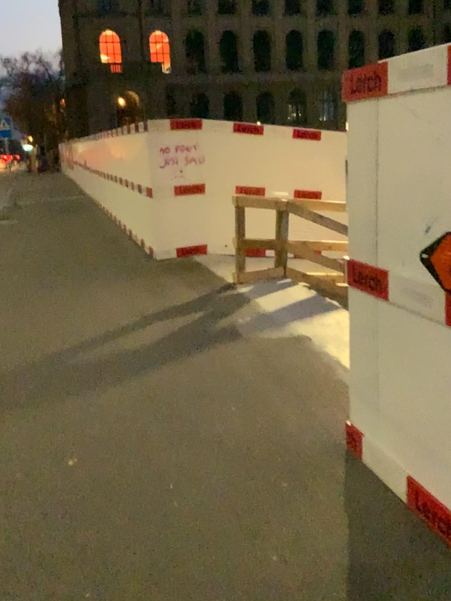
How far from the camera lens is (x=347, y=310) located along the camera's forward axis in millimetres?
3856

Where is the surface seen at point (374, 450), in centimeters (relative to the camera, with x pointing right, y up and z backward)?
(77, -78, -371)

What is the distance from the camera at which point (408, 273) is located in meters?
3.26

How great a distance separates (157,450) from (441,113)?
2.50m

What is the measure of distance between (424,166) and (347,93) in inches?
26.6

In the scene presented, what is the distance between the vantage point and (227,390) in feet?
16.4

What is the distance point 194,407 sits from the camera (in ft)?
15.7

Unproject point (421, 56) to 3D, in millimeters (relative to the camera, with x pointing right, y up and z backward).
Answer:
(809, 1007, -2871)

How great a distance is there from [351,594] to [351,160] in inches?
78.8

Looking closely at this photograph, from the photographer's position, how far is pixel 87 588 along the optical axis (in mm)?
2988

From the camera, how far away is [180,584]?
2.96 m

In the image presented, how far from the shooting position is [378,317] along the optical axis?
361 centimetres

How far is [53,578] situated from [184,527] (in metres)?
0.62

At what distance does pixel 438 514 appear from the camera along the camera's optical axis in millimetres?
3183

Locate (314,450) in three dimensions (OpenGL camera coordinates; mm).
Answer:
(508, -856, -4088)

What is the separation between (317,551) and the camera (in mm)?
3139
